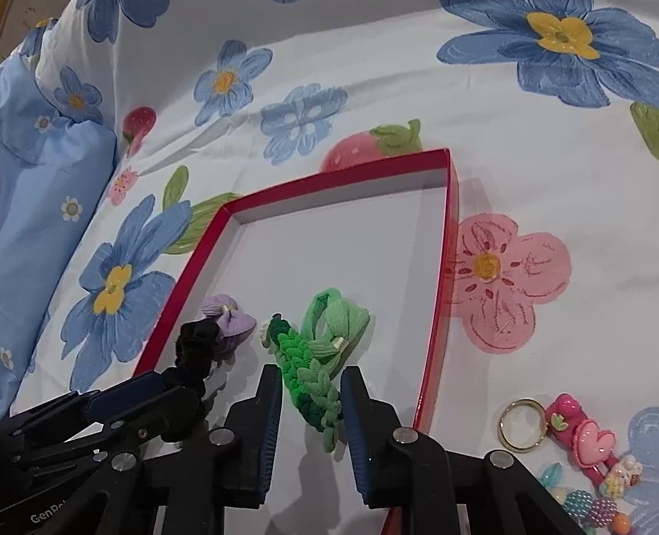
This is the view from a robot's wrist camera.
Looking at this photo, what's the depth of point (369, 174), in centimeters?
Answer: 21.9
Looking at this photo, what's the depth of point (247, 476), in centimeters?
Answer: 6.4
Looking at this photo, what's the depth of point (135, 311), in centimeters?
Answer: 29.5
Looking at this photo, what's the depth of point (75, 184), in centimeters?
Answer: 47.1
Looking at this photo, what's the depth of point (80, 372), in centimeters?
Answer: 29.0
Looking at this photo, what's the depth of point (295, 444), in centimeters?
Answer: 14.9
